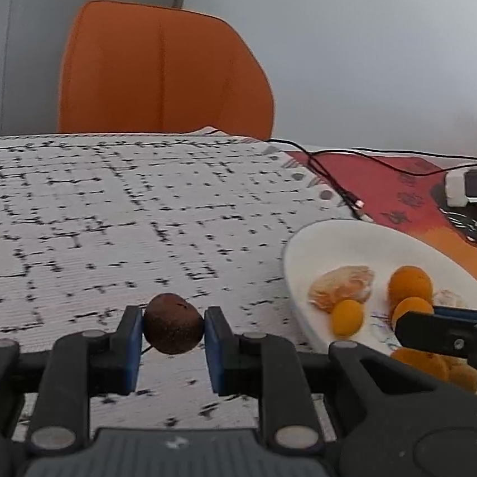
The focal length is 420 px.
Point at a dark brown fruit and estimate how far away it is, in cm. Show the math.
Location: (172, 322)
Endpoints: (154, 347), (188, 303)
Apparent size = sqrt((188 - 154)^2 + (347 - 303)^2) = 56 px
True size: about 2.0 cm
Depth = focal length * true size / apparent size = 420 * 2.0 / 56 = 15.0 cm
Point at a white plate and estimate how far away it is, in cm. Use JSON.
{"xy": [323, 246], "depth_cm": 30.7}
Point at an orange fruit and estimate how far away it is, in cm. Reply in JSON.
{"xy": [348, 312], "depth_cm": 25.0}
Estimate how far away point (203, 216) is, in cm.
36.2
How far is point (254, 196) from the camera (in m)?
0.42
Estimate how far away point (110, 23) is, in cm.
67.0
